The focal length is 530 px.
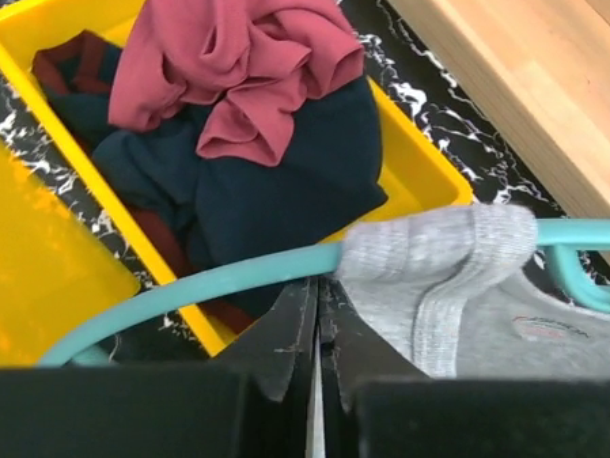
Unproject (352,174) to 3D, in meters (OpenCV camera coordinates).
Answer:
(0.037, -0.042, 0.408)

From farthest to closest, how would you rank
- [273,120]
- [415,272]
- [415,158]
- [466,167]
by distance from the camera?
[466,167], [415,158], [273,120], [415,272]

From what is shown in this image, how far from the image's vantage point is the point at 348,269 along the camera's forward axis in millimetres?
129

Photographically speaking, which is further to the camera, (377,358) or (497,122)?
(497,122)

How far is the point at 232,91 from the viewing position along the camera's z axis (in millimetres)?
371

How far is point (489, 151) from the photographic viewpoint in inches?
20.69

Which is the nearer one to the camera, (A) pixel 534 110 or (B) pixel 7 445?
(B) pixel 7 445

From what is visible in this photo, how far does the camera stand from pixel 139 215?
1.343 ft

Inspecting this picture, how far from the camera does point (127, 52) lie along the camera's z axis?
403mm

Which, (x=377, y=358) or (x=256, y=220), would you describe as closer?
(x=377, y=358)

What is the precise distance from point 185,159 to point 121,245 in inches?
4.52

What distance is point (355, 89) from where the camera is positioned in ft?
1.365

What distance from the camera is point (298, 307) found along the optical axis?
11.4 cm

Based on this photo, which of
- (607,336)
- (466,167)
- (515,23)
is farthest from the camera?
(515,23)

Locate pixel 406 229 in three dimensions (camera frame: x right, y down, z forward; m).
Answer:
(0.025, 0.000, 0.127)

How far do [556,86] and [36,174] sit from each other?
0.525 meters

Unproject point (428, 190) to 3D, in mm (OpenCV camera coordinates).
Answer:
(111, -34, 468)

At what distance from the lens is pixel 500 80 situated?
1.634 ft

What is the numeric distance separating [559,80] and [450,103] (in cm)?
13.3

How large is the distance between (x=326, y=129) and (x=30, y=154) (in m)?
0.266

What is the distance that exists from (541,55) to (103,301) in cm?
51.3

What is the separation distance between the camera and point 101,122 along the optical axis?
421 mm

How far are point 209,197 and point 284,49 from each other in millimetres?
113
